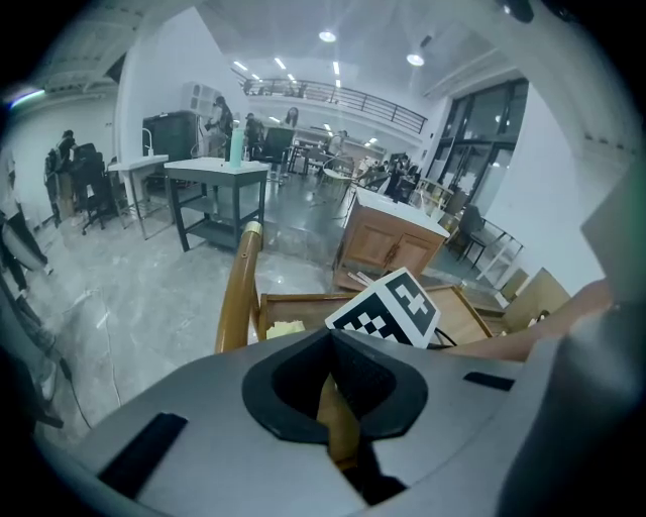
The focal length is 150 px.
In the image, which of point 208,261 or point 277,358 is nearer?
point 277,358

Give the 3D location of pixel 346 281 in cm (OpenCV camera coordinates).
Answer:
(15.7, 20.0, 118.8)

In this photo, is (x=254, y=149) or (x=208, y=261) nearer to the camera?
(x=208, y=261)

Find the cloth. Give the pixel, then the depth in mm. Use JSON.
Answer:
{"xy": [283, 330], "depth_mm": 220}

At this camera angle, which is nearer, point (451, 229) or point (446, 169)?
point (451, 229)

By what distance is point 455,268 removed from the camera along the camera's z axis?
1654 millimetres

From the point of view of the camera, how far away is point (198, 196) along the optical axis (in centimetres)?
109.3

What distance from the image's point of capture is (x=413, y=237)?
84.2cm

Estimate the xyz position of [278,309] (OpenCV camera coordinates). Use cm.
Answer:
(-9.3, 10.2, 27.3)

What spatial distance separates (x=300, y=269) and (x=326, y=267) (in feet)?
0.860

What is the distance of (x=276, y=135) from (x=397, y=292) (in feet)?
9.737

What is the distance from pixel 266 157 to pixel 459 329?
285.7 cm

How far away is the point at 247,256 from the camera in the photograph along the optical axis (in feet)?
0.571

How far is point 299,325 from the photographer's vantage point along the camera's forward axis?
23.0cm

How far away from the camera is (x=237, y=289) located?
0.466 ft

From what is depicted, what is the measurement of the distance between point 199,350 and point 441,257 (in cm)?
257.2

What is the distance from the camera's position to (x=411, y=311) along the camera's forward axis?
11.0 centimetres

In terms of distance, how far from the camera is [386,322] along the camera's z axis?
108 mm
